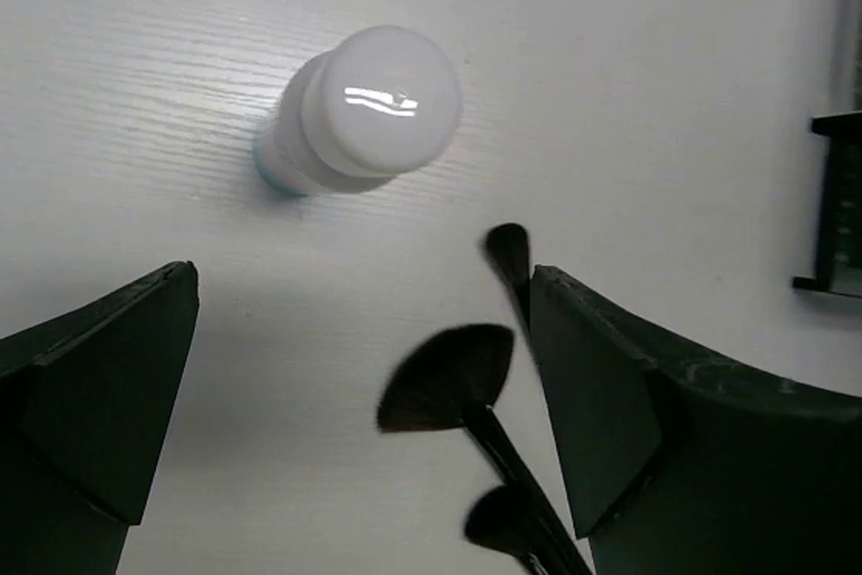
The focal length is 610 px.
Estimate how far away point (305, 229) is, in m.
0.296
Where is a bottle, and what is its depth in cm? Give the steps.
Location: (371, 110)
Opposite edges: (323, 53), (386, 181)
Apparent size = √((386 - 323)² + (181 - 53)²) = 143 px
Actual size ≈ 3.4 cm
Depth = focal length × actual size / apparent size = 610 × 3.4 / 143 = 14.5 cm
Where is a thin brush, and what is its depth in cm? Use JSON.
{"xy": [447, 385], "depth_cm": 30.3}
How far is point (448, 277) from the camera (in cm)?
31.7
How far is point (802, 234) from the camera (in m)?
0.382
